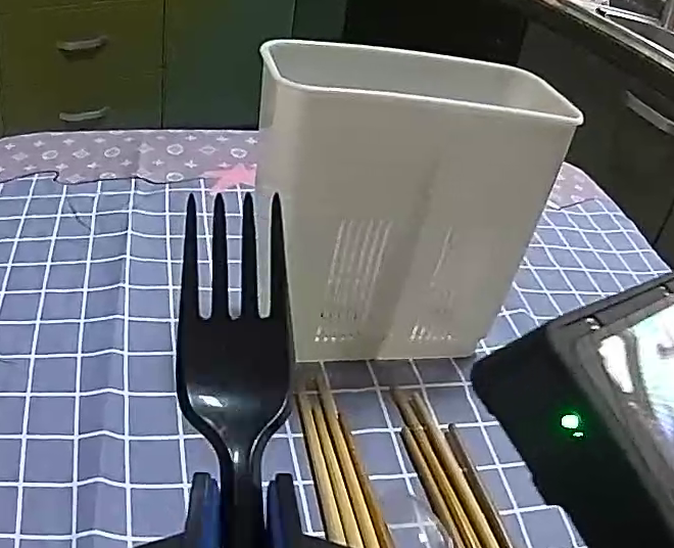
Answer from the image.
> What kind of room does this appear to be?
A kitchen
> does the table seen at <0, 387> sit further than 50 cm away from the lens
nope
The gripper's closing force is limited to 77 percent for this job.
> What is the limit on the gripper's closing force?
The closing force is limited to 77 percent.
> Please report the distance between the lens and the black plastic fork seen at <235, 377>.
13.6 cm
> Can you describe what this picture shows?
A gripper holds a black fork over a table with a checked cloth, where a pale slotted container stands near some wooden sticks, and a dark device with a green light is at the right.
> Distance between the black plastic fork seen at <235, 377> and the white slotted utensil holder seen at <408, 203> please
16.5 cm
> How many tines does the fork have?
Four tines
